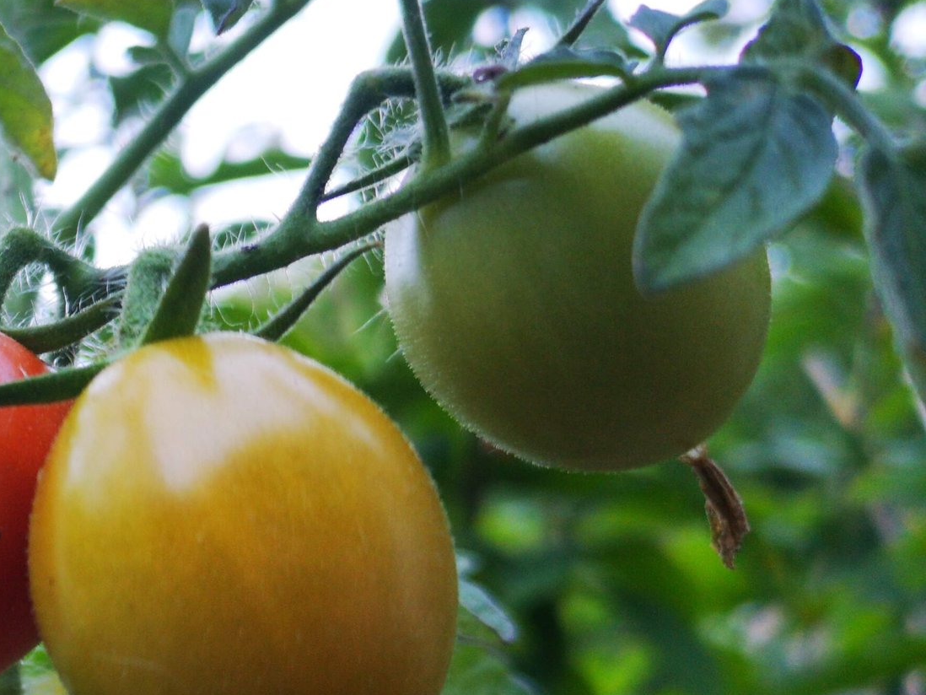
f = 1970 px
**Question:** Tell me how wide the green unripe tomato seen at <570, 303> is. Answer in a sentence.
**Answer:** The green unripe tomato seen at <570, 303> is roughly 3 cm across.

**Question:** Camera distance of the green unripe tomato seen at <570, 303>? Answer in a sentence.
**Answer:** The image puts the green unripe tomato seen at <570, 303> at a depth of 17 cm.

